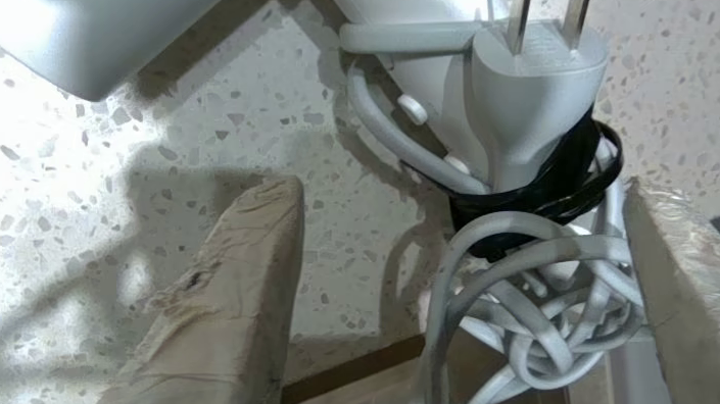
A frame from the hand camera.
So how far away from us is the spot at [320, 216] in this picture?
Approximately 20.1 cm.
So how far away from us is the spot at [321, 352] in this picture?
Approximately 21.4 cm.
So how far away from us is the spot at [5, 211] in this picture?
Approximately 18.1 cm.
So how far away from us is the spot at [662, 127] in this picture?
Approximately 23.3 cm.
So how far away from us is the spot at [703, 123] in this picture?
Approximately 23.8 cm.
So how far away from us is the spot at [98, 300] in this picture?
Approximately 19.3 cm.
